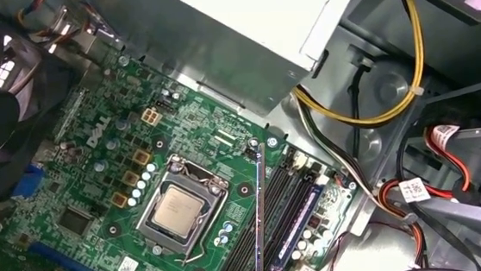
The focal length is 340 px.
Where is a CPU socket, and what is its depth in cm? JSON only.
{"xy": [190, 195], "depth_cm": 26.2}
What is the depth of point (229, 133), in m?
0.269
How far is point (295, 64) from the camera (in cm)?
13.0
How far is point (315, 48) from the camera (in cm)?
12.8
